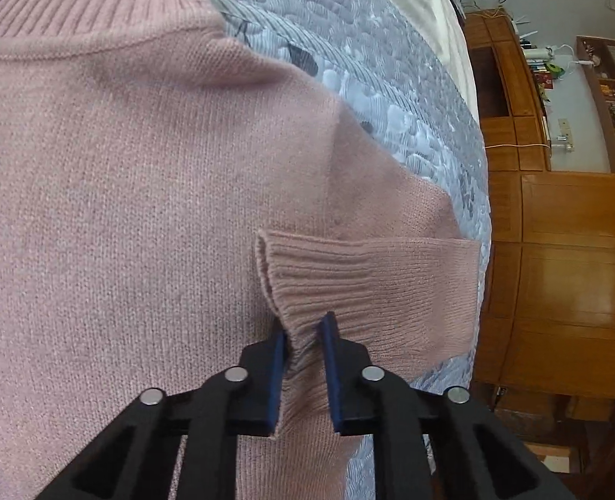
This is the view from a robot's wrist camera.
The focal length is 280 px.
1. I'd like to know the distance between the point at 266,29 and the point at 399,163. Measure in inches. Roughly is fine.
about 5 inches
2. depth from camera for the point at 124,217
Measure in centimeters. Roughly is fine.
about 8 centimeters
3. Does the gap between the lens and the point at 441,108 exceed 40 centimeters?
no
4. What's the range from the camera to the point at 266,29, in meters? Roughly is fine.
about 0.12 meters
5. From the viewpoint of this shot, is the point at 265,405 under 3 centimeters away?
no
